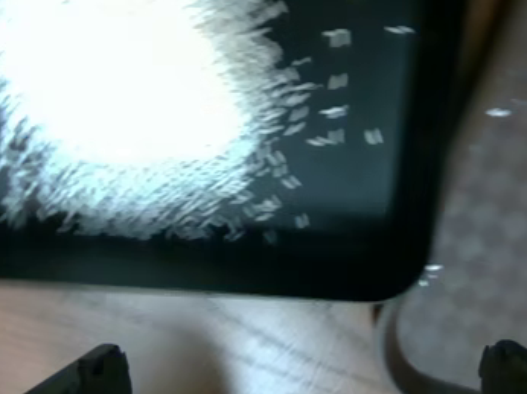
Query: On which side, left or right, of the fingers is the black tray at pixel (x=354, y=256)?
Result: Right
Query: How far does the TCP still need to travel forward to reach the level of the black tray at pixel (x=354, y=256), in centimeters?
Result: 13.0 centimeters
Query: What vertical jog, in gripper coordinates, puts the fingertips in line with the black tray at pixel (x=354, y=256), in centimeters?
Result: Down by 5.9 centimeters
